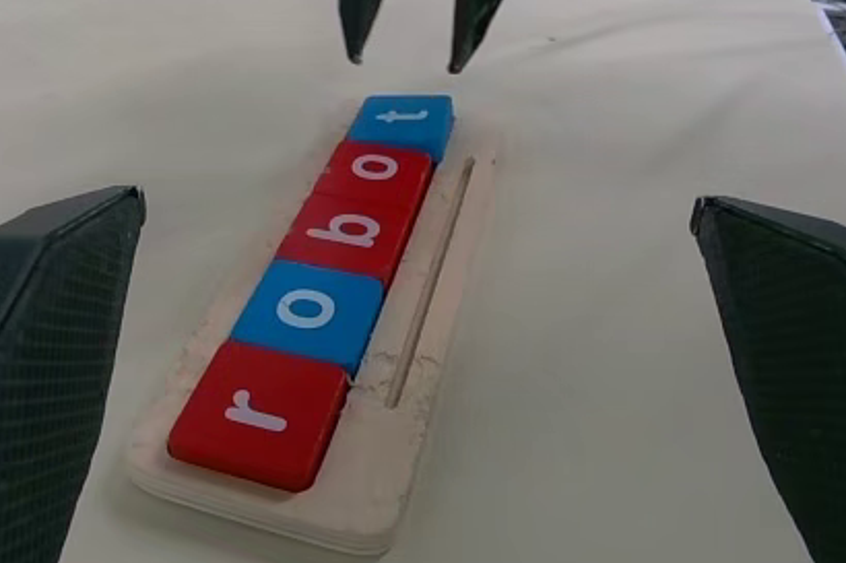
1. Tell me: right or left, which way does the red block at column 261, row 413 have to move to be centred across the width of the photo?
Right.
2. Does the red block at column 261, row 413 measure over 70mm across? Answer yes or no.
No.
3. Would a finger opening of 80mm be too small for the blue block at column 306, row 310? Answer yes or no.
No.
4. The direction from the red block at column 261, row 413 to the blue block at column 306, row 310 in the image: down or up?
Up.
